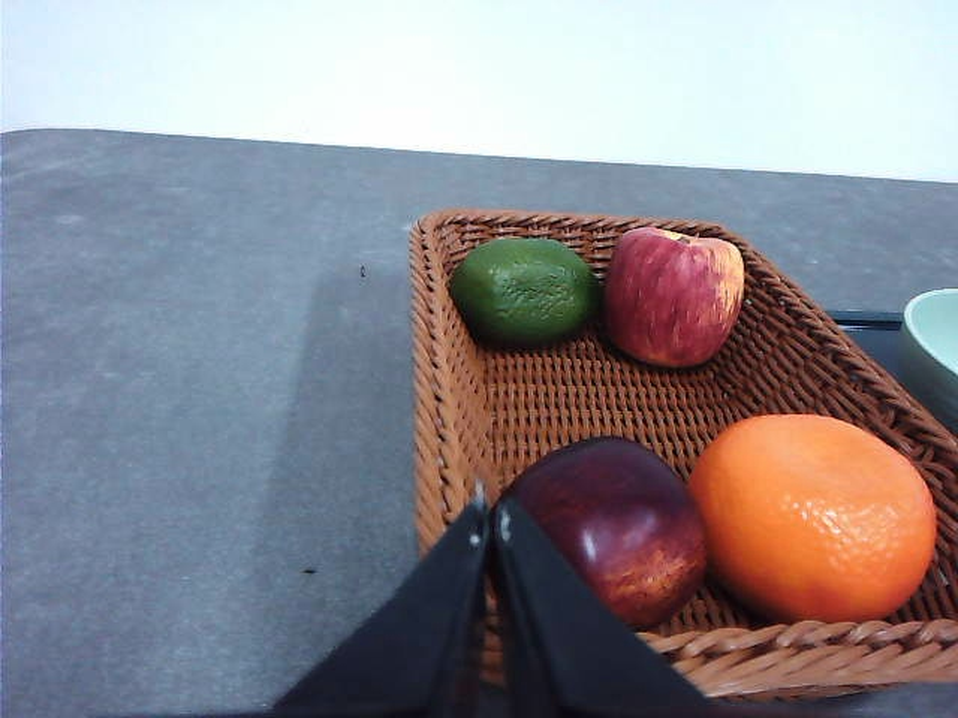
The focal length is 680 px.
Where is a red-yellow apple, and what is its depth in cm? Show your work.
Pixel: (674, 284)
Opposite edges: (606, 287), (738, 311)
Span in pixels = √((738 - 606)² + (311 - 287)²) = 134 px
Actual span ≈ 6.7 cm
Depth = focal length × actual span / span in pixels = 680 × 6.7 / 134 = 34.0 cm
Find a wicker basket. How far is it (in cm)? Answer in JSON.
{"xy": [494, 410], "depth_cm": 33.0}
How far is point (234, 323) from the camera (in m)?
0.394
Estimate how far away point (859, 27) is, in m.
0.681
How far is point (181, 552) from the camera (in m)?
0.256
